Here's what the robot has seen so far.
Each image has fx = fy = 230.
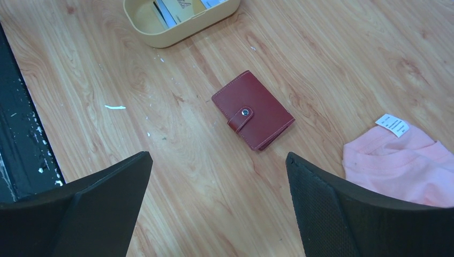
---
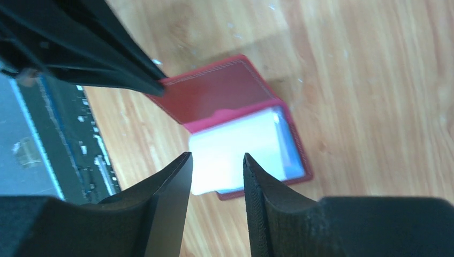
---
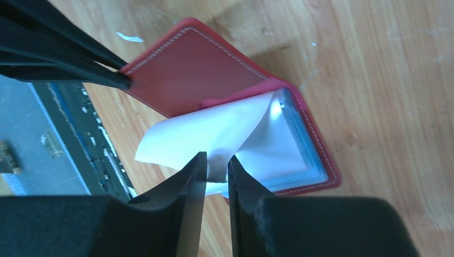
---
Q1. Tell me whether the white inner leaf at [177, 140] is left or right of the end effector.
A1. left

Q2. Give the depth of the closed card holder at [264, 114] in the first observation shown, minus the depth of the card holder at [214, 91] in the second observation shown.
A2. 6.1 in

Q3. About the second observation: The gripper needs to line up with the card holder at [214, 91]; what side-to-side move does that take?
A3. left 0.1 in

